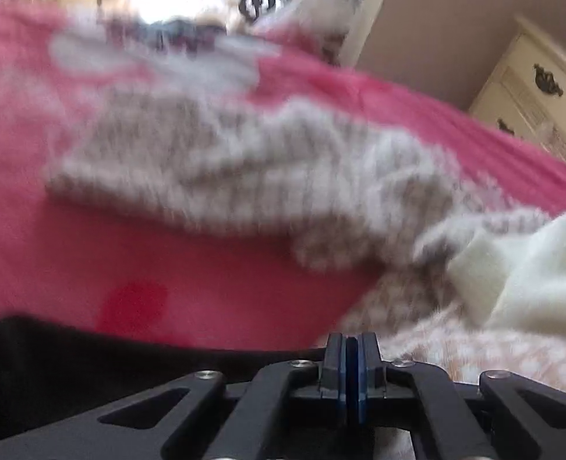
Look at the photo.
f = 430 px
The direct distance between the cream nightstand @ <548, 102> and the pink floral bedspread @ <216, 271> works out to 92.1 centimeters.
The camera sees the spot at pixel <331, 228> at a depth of 21.7 centimeters.
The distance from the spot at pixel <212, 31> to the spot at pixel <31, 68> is 18.0 centimeters.
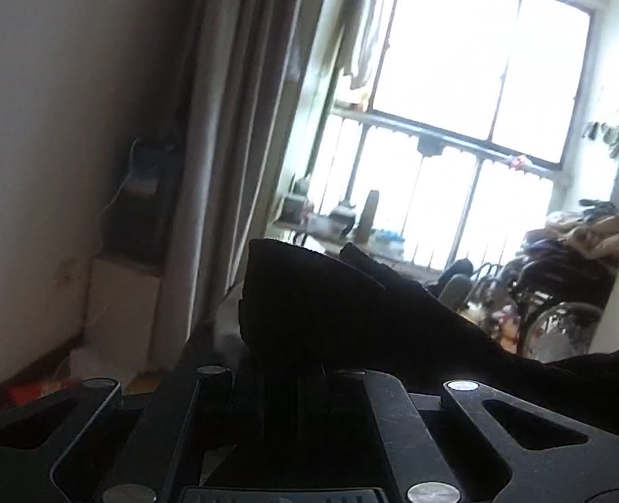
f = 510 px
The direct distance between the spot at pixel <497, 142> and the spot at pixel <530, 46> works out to 63.0 centimeters.
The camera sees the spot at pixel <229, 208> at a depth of 161.2 centimeters.
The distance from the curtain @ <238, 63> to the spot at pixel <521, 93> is 198.2 centimeters.
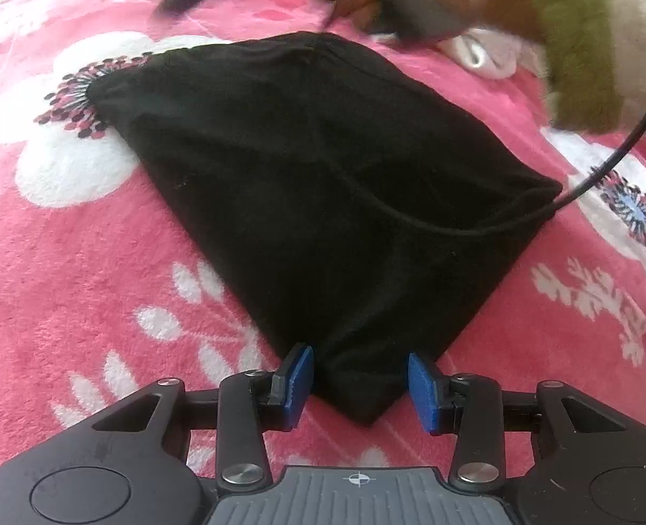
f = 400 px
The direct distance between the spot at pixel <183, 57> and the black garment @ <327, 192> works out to 18.0 centimeters.
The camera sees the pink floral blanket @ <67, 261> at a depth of 16.6 centimeters.
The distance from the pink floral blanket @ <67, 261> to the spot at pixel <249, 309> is 9.6 centimeters.
